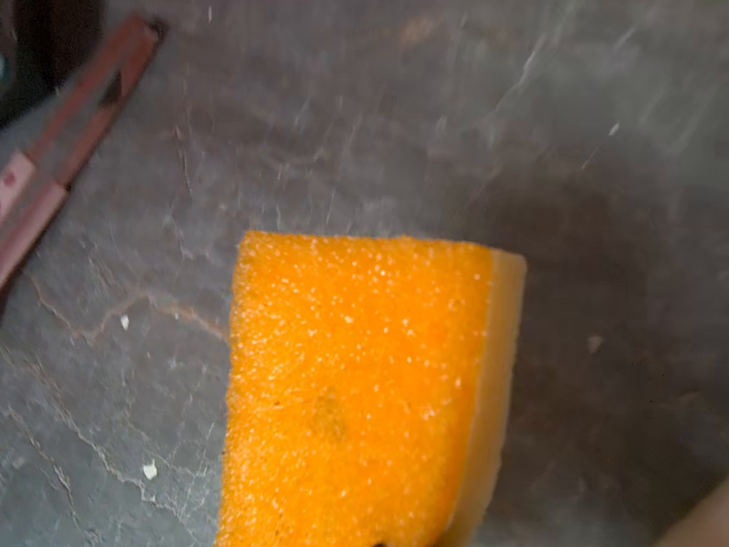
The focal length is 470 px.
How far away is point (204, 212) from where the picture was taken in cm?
26.8

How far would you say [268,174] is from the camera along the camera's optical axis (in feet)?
0.84

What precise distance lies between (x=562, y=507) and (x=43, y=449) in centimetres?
28.0

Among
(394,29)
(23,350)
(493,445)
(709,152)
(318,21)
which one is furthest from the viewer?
(23,350)

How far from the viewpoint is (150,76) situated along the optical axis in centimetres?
31.8

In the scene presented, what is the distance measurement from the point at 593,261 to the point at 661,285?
0.02 metres

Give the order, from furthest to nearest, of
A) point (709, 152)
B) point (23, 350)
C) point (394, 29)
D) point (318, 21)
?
1. point (23, 350)
2. point (318, 21)
3. point (394, 29)
4. point (709, 152)

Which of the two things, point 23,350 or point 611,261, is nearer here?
point 611,261

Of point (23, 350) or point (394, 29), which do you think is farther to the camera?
point (23, 350)

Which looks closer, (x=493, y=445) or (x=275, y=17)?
(x=493, y=445)

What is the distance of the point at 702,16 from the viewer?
0.18 m

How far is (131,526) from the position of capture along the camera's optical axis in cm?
23.8

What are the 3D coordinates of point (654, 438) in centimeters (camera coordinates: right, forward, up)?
(9.9, 15.3, -5.3)

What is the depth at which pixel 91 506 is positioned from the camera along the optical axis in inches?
9.91

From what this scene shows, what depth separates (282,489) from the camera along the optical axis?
0.10m

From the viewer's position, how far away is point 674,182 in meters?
0.17

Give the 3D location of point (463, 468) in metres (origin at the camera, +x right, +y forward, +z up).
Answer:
(0.018, 0.085, -0.034)

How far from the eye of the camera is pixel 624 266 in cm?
17.1

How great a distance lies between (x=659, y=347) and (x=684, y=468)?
0.125 ft

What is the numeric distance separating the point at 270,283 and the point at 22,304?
281 mm

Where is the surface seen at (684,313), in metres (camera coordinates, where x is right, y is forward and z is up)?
(0.113, 0.159, -0.014)

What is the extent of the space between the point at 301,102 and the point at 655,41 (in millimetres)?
165

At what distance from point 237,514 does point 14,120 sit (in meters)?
0.38
